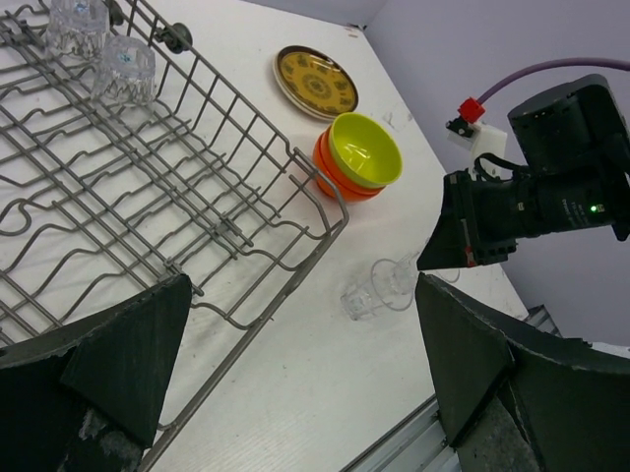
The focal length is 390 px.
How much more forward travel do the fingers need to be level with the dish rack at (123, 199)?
Roughly 8.1 in
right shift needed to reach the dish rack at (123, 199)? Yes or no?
No
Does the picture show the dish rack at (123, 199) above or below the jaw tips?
Above
